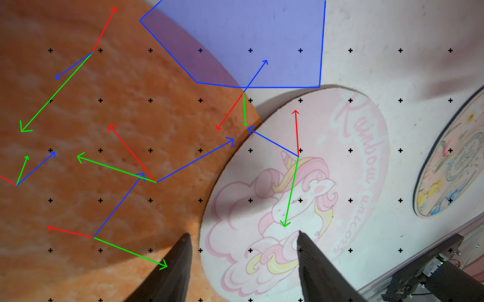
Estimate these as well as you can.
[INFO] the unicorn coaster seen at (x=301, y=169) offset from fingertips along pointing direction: 4 centimeters
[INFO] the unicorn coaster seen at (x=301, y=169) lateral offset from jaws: 4 centimeters right
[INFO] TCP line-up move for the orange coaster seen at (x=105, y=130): 5 centimeters left and 6 centimeters up
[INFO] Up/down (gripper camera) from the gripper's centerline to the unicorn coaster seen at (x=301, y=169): up
